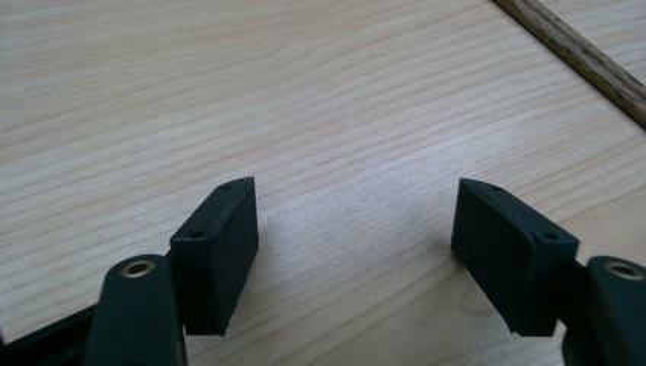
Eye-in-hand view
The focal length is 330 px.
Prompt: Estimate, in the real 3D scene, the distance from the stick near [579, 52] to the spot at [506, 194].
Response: about 0.118 m

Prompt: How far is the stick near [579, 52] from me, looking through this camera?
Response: about 0.151 m

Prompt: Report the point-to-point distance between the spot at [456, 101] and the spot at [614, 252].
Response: about 0.077 m

